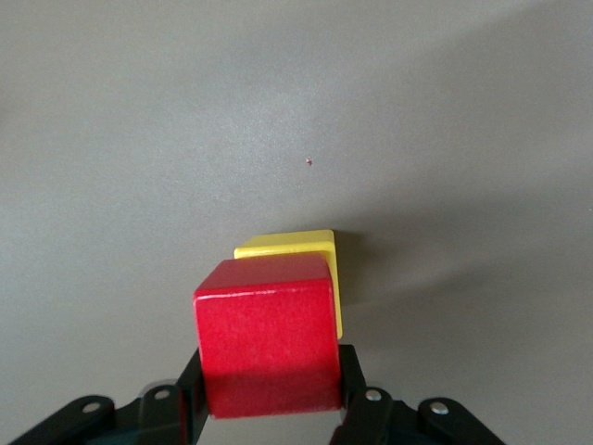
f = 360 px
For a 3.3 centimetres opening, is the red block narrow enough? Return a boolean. False
